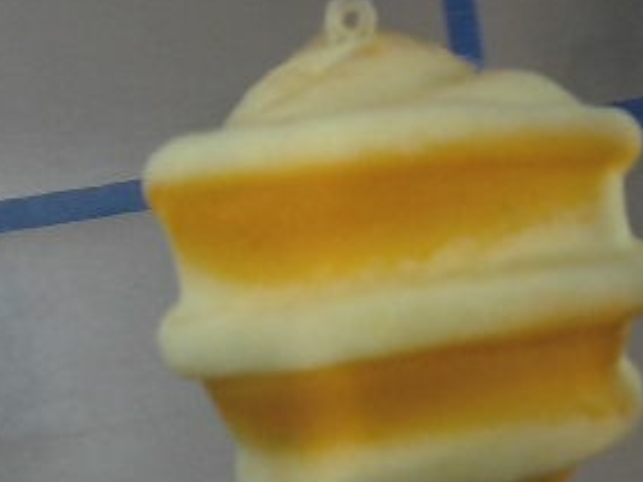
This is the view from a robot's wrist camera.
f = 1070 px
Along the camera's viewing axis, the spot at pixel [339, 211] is 106 millimeters out.
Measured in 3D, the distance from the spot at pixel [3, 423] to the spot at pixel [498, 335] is 271 millimeters.
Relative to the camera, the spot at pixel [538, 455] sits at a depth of 113 millimeters.
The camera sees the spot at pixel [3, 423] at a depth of 347 millimeters.
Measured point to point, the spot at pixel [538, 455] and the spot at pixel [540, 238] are 22 millimeters apart.
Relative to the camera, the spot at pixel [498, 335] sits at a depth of 108 millimeters.
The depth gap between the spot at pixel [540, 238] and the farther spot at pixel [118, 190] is 216 millimeters.
